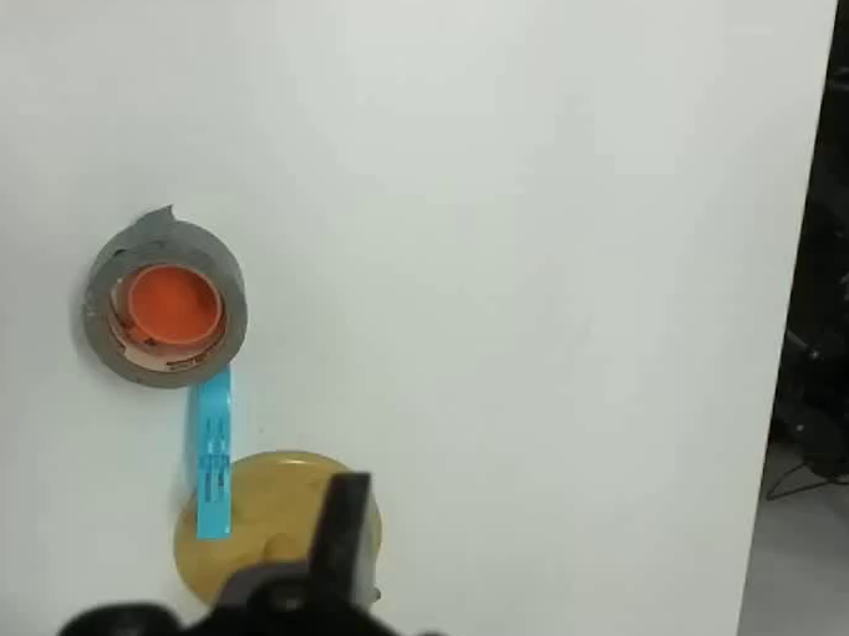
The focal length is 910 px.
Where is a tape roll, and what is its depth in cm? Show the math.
Location: (162, 300)
Endpoints: (124, 376), (209, 231)
Apparent span = sqrt((209 - 124)^2 + (376 - 231)^2) = 168 px
Physical span: about 11.0 cm
Distance = focal length * physical span / apparent span = 910 * 11.0 / 168 = 59.6 cm
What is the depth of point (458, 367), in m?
0.713
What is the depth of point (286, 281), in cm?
64.7
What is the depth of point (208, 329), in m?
0.602
